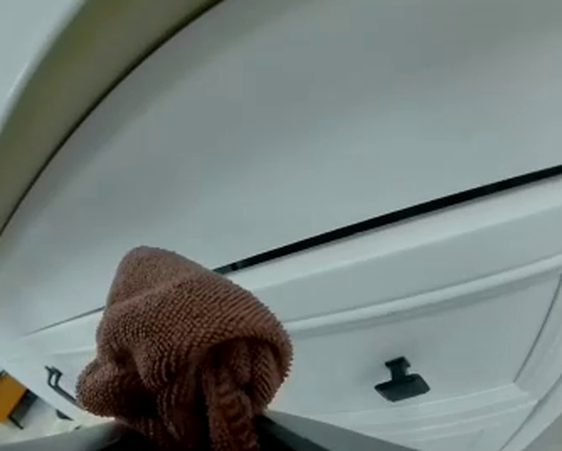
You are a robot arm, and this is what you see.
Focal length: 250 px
Let me know the depth of the bunched rust-brown terry cloth at <192, 347>. I need it in mm. A rough figure will do. Reply in plain English.
The bunched rust-brown terry cloth at <192, 347> is at a depth of 61 mm.

Camera-to-spot at <42, 283> range? I need it in mm. A rough figure will do. Reply in plain English.
The spot at <42, 283> sits 137 mm from the camera.

please estimate depth for the spot at <270, 174>
I need it in mm. A rough figure will do. Reply in plain English.
The depth of the spot at <270, 174> is 96 mm.

Which of these two is further from the camera: the spot at <320, 396>, the spot at <330, 152>? Reply in plain English.
In terms of distance to the camera, between the spot at <320, 396> and the spot at <330, 152> the larger belongs to the spot at <320, 396>.

